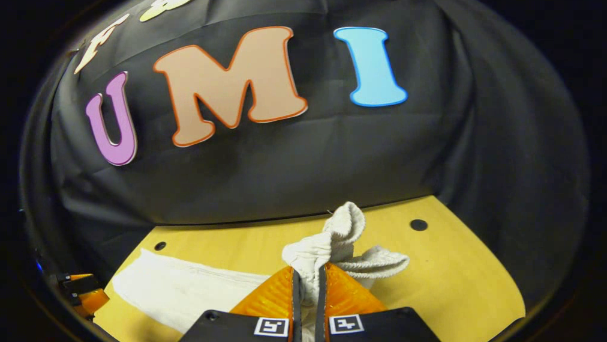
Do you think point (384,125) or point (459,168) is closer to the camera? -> Looks like point (384,125).
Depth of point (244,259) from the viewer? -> The camera is 36.3 cm from point (244,259).
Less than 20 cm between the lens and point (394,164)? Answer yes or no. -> no
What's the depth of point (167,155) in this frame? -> It's 36.8 cm away.
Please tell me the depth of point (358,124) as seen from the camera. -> Roughly 36.4 cm.
